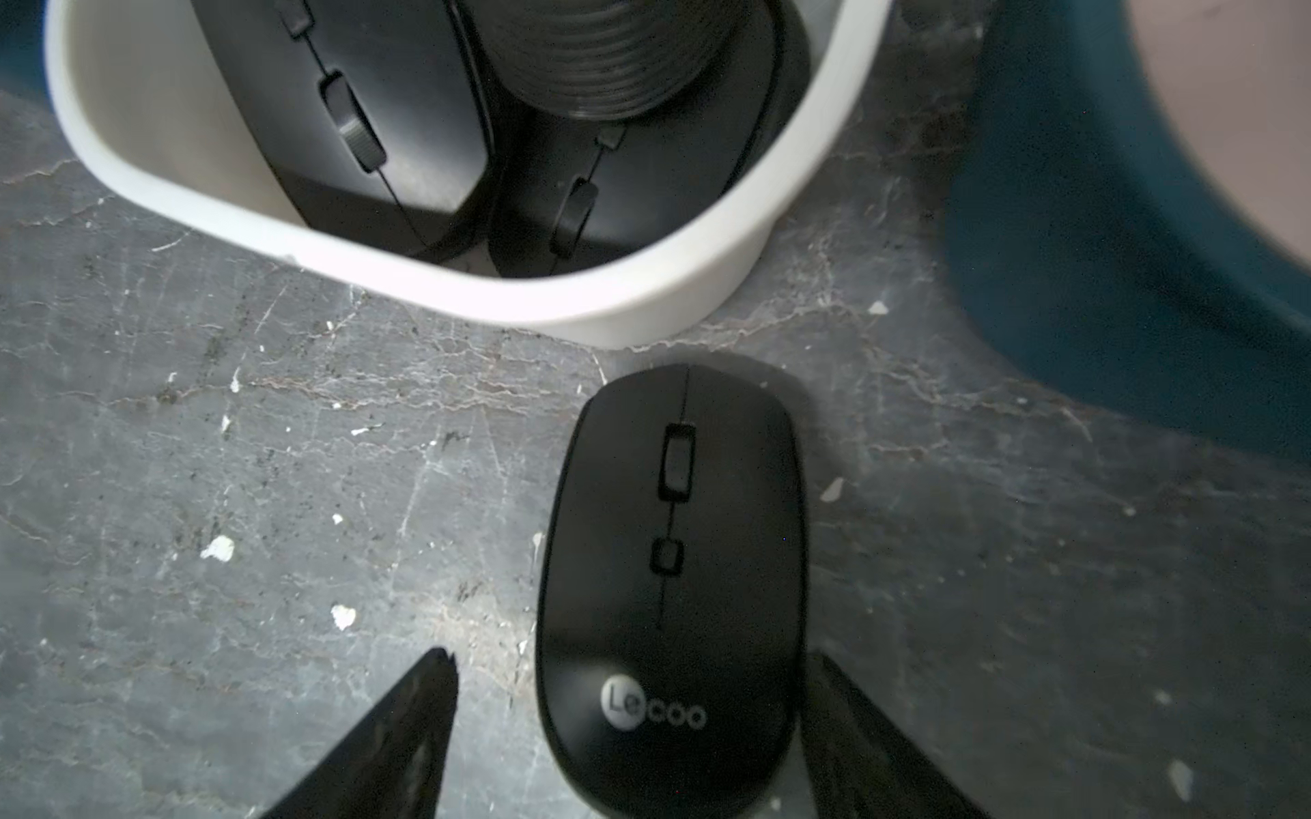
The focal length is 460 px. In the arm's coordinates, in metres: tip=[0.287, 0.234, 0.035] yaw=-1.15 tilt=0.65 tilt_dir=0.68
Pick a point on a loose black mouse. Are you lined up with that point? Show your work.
Loose black mouse: at (674, 568)
Where the gripper would land if lowered vertically: (633, 671)
Error right in the picture ~ 0.009 m
Error up in the picture ~ 0.020 m
Picture right, in the arm's axes = (cos(yaw), sin(yaw)) = (cos(-1.15), sin(-1.15)) = (0.408, -0.913)
Picture up, in the arm's axes = (-sin(yaw), cos(yaw)) = (0.913, 0.408)
Move = error right * picture right + error up * picture up = 0.009 * (0.408, -0.913) + 0.020 * (0.913, 0.408) = (0.022, 0.000) m
Target = tip + move = (0.287, 0.234) + (0.022, 0.000) = (0.309, 0.234) m
Length of the move = sqrt(0.022**2 + 0.000**2) = 0.022 m
Lined up (within 0.02 m)? 0.022 >= 0.02, so no
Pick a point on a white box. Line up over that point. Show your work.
White box: at (496, 306)
Where the gripper would land if lowered vertically: (633, 671)
Error right in the picture ~ -0.011 m
Error up in the picture ~ 0.059 m
Picture right, in the arm's axes = (cos(yaw), sin(yaw)) = (cos(-1.15), sin(-1.15)) = (0.408, -0.913)
Picture up, in the arm's axes = (-sin(yaw), cos(yaw)) = (0.913, 0.408)
Move = error right * picture right + error up * picture up = -0.011 * (0.408, -0.913) + 0.059 * (0.913, 0.408) = (0.049, 0.034) m
Target = tip + move = (0.287, 0.234) + (0.049, 0.034) = (0.336, 0.268) m
Length of the move = sqrt(0.049**2 + 0.034**2) = 0.060 m
Lined up to begin with (within 0.02 m)? 0.060 >= 0.02, so no
